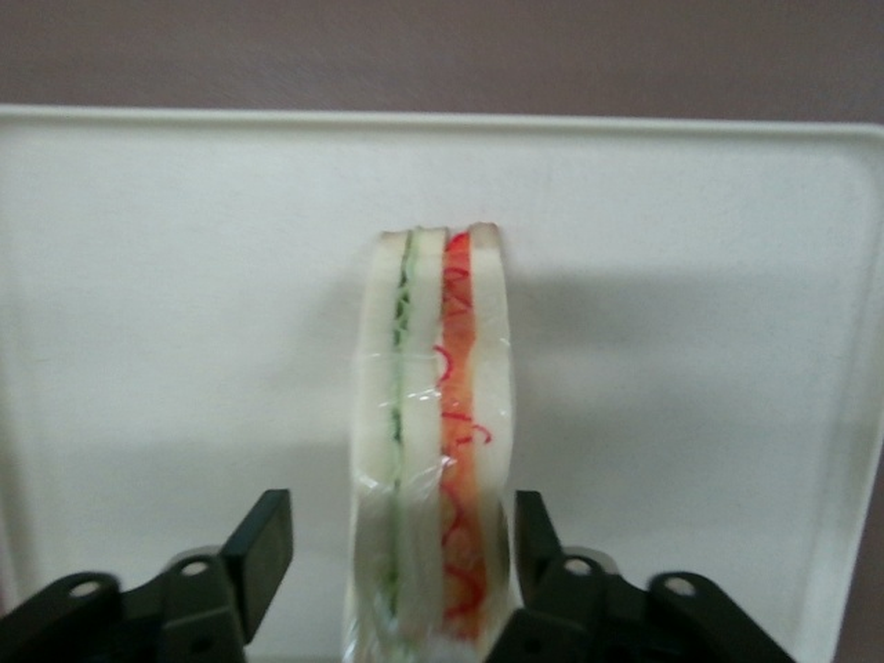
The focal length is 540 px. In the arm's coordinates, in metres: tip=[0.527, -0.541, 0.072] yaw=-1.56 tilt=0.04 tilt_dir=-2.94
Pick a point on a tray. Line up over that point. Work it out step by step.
Tray: at (695, 265)
Where the gripper would land: (406, 510)
Gap right in the image ≈ 0.115 m
Gap up in the image ≈ 0.068 m
Image right, in the arm's axes = (cos(yaw), sin(yaw)) = (cos(-1.56), sin(-1.56)) = (0.011, -1.000)
Image up, in the arm's axes = (-sin(yaw), cos(yaw)) = (1.000, 0.011)
Move = gap right * image right + gap up * image up = 0.115 * (0.011, -1.000) + 0.068 * (1.000, 0.011) = (0.069, -0.114) m
Target = tip + move = (0.527, -0.541) + (0.069, -0.114) = (0.596, -0.655) m
Distance to move = sqrt(0.069^2 + (-0.114)^2) = 0.133 m
Lined up to begin with (within 0.02 m)? 0.133 >= 0.02, so no
